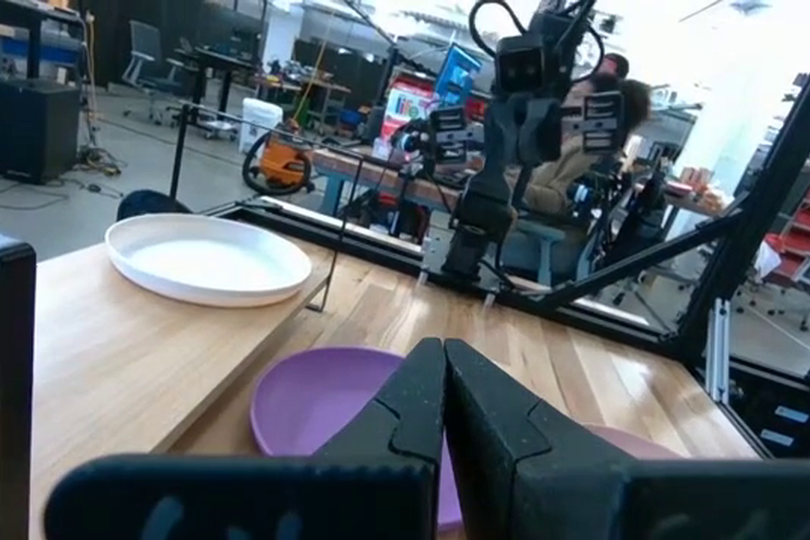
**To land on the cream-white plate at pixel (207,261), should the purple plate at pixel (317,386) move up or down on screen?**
Up

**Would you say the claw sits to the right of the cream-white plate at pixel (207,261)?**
Yes

